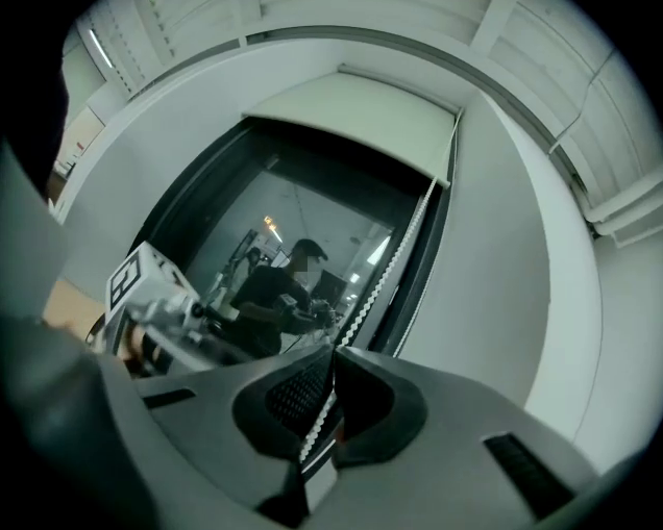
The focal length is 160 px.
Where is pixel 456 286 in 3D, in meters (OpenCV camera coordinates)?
(0.204, 0.036, 0.217)

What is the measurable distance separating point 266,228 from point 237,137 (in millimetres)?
412

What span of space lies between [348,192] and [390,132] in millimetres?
273

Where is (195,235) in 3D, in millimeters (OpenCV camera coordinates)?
(-369, -79, 348)

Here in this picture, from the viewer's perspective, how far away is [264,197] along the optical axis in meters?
0.385

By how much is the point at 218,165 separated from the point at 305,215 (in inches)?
14.64

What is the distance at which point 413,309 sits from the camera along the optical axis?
286 millimetres

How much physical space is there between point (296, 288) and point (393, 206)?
0.329 m

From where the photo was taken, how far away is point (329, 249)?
36.1 centimetres

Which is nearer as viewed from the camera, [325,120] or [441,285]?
[441,285]

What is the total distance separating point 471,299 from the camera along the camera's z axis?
171 millimetres

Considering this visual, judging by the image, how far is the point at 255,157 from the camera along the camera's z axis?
41.8 centimetres

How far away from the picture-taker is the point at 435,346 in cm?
19.4

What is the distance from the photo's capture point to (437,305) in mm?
242

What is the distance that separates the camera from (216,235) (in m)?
0.352

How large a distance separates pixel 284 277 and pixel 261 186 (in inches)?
10.58

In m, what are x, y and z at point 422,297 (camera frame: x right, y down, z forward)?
(0.186, 0.066, 0.292)

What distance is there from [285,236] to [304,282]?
12.0 centimetres

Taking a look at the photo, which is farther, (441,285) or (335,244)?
(335,244)

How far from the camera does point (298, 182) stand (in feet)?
1.313
